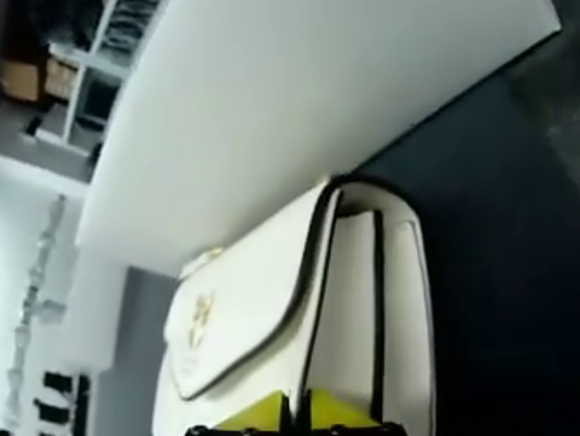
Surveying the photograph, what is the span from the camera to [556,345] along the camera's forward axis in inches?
3.83

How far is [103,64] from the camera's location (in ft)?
8.32

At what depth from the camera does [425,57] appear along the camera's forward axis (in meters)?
0.17

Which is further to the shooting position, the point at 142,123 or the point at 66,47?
the point at 66,47

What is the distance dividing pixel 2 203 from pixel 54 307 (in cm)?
167.1

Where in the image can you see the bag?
(243,298)

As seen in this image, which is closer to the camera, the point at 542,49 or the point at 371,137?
the point at 542,49

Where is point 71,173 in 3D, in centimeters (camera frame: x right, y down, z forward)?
(-223.7, -50.1, 330.3)

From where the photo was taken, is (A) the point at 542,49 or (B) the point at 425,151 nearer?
(A) the point at 542,49

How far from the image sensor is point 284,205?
0.27 metres

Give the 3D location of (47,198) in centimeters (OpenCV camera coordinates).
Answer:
(-247.2, -26.0, 318.0)

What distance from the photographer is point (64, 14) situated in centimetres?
198.9

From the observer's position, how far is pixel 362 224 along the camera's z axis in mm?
143

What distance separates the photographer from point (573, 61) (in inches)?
4.71

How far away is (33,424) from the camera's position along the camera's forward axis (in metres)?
2.12

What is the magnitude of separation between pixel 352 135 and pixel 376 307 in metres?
0.12

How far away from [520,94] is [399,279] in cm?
10.8

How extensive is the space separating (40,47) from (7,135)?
106.4cm
